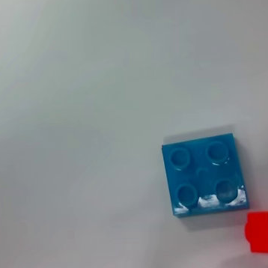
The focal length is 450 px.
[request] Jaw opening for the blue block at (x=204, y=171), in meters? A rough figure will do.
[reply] 0.03 meters.
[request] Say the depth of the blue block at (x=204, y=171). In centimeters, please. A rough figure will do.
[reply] 20 centimeters.
